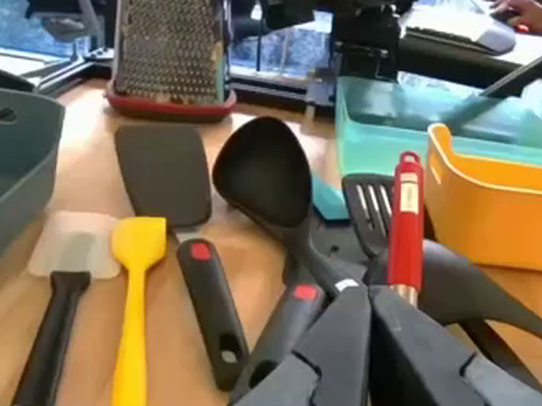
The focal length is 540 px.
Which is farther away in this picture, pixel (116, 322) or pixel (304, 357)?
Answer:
Probably pixel (116, 322).
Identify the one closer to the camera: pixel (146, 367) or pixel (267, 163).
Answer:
Pixel (146, 367) is nearer the lens.
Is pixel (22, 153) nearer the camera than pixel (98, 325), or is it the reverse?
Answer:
That's pixel (98, 325).
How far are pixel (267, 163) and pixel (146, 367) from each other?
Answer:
Just about 21.1 cm.
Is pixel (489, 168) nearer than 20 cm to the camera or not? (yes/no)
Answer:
No.
